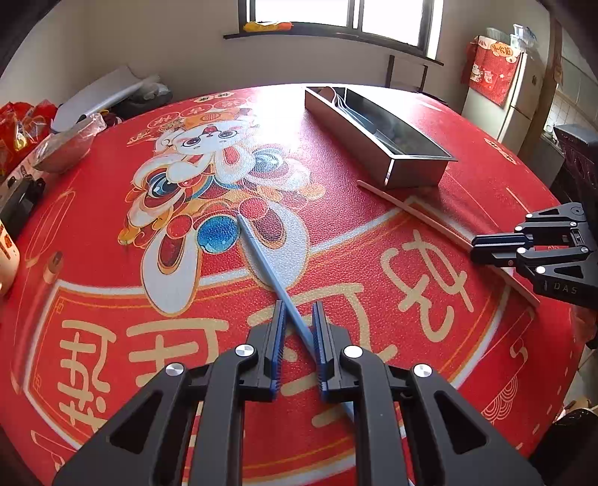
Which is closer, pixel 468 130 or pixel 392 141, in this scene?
pixel 392 141

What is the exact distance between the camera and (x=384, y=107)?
0.277 meters

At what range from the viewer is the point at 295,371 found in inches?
4.36

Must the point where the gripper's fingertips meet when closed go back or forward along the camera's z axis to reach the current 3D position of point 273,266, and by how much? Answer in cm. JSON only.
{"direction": "forward", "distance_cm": 2.2}

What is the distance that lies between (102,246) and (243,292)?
15.3 cm

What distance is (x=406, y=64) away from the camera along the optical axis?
108.1cm

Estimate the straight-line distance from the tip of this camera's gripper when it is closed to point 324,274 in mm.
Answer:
32

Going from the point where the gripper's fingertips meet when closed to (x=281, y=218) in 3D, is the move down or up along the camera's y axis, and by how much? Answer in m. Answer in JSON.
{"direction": "up", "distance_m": 0.059}

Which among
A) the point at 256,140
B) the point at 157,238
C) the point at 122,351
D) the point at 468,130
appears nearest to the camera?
the point at 122,351

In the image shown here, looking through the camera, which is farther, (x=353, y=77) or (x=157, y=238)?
(x=353, y=77)

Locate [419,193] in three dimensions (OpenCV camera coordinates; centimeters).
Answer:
(12.6, -5.7, 21.0)

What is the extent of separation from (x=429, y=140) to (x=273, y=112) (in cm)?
25.7

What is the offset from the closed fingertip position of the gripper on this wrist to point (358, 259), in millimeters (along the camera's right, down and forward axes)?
(43, -28, 27)

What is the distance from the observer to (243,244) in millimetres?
164

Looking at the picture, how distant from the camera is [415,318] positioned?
0.129 meters

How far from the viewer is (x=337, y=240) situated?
168mm

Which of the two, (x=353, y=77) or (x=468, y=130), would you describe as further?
(x=353, y=77)

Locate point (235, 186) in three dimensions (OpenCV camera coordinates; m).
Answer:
(-0.058, -0.059, 0.206)

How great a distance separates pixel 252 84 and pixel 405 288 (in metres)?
1.313

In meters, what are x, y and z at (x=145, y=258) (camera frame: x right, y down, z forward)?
(-0.119, 0.007, 0.153)

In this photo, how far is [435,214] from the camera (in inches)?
7.55

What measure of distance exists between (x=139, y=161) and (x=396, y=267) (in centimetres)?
34.0

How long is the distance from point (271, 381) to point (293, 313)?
6.0 centimetres

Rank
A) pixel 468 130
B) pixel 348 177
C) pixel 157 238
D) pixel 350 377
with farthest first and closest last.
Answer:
pixel 468 130 > pixel 348 177 > pixel 157 238 > pixel 350 377

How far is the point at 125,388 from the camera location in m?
0.092

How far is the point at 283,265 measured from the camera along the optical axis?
15.3 centimetres

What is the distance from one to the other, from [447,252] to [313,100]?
0.988ft
